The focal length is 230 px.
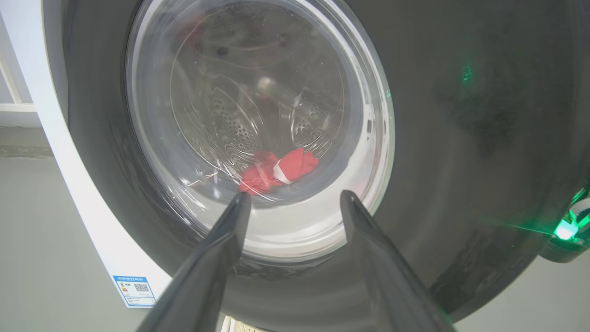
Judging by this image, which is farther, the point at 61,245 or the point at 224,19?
the point at 61,245

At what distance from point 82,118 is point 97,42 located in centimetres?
9.2

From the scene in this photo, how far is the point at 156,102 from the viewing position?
0.31m

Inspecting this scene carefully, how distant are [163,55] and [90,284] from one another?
25.12 inches

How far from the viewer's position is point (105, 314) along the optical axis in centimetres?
50.3

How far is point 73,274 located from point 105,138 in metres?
0.56

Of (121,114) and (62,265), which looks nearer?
(121,114)

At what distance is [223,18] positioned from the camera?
10.82 inches

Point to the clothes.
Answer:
(281, 170)

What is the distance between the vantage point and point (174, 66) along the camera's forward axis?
0.30m

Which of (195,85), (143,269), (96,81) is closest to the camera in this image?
(96,81)

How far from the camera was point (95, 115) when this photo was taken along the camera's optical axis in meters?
0.27

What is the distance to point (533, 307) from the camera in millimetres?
591

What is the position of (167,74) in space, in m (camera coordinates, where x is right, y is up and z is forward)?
(-0.178, 0.143, 0.301)

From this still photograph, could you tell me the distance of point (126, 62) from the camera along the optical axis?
26.2 cm

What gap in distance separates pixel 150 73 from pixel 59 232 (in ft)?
2.56

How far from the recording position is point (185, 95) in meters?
0.33

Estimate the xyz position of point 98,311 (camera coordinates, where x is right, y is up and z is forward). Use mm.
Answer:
(-473, -318, 506)
